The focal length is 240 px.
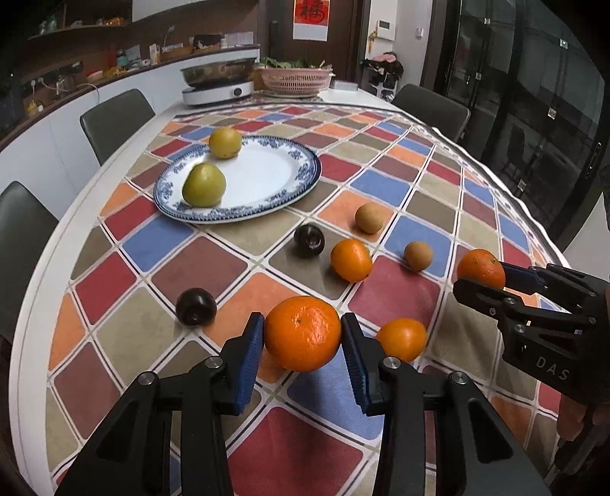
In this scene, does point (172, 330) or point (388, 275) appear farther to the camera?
point (388, 275)

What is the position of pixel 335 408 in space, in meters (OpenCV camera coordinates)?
(0.020, 0.091, 0.122)

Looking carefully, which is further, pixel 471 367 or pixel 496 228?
pixel 496 228

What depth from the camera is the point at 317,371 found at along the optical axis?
0.451 feet

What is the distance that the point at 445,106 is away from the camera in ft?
1.771

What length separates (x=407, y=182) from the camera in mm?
294

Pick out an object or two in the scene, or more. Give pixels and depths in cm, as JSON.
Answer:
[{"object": "dimpled orange", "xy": [303, 333], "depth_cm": 10.0}, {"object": "checked cloth", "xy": [381, 187], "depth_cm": 27.7}, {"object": "blue-rimmed china plate", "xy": [290, 187], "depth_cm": 24.7}]

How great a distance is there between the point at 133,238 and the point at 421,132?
0.648 m

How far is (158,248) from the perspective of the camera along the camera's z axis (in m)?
0.198

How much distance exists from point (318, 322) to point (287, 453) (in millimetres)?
86

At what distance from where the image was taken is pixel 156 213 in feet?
0.757

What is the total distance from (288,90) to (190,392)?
759mm

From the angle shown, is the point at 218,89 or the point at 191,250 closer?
the point at 191,250

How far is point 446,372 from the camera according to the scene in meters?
0.134

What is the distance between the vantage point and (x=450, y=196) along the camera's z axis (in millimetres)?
286

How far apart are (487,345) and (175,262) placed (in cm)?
28.4

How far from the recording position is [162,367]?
0.129 m

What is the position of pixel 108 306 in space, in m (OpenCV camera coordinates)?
(-0.172, 0.041, 0.152)
